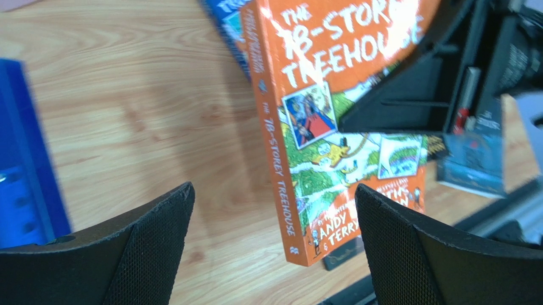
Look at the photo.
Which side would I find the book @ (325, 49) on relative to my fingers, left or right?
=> I'd say right.
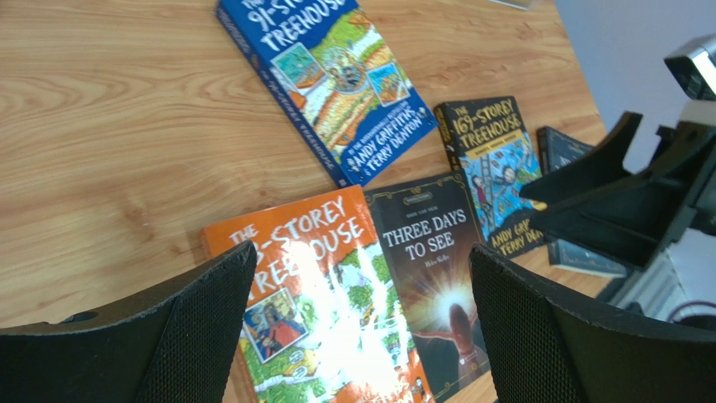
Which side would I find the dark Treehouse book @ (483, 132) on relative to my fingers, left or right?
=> I'd say right.
